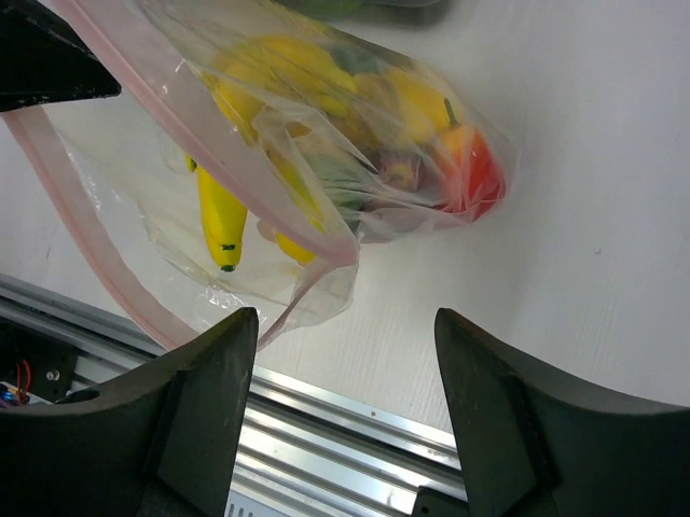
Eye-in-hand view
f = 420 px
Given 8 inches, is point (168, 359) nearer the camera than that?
Yes
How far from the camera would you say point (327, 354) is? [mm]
410
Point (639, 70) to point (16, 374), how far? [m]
0.722
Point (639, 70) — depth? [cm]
34.2
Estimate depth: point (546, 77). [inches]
14.2
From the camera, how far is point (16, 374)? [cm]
50.4
